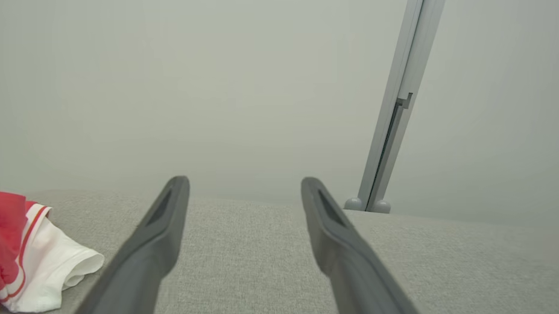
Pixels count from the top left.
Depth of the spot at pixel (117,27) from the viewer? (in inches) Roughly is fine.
23 in
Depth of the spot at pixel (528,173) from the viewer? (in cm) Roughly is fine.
72 cm
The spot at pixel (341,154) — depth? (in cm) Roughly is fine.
69 cm
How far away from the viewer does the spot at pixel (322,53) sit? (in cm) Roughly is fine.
61 cm
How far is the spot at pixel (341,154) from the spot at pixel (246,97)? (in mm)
250 mm
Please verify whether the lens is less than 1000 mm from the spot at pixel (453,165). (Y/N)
Y
